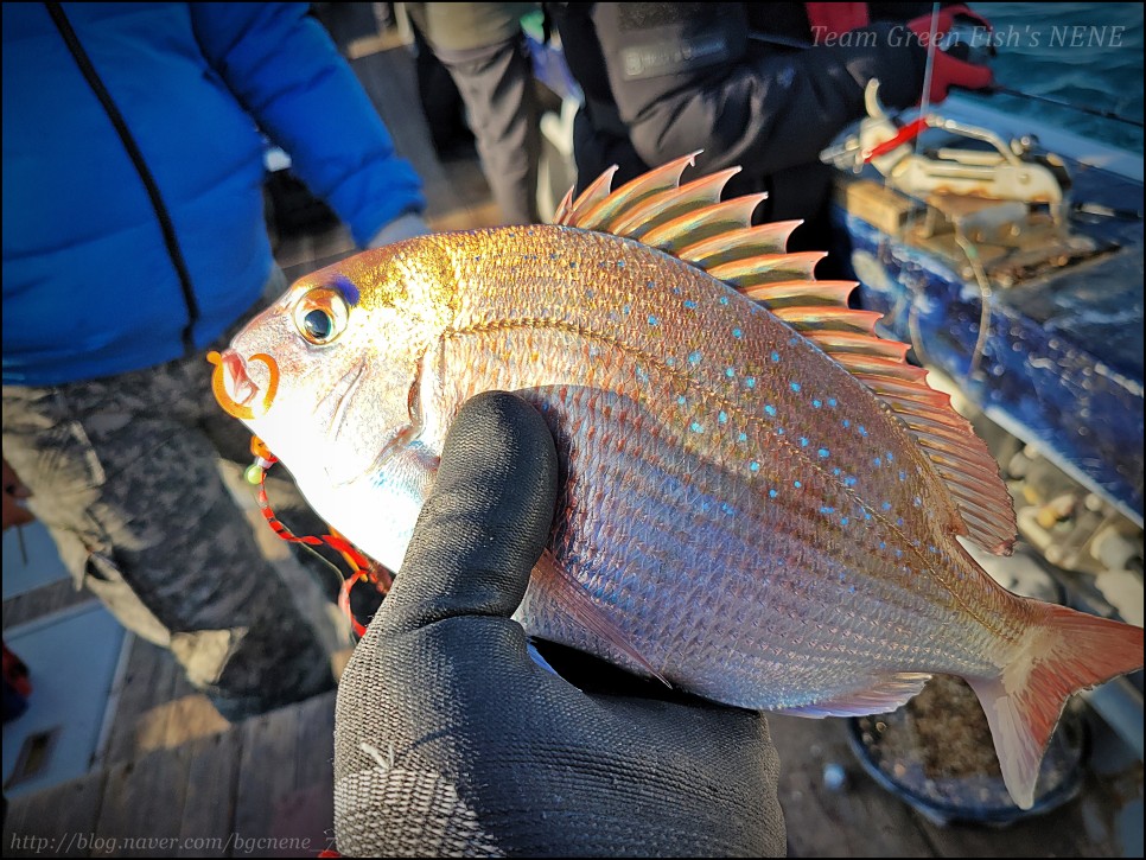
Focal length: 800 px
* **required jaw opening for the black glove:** 3.5 inches.
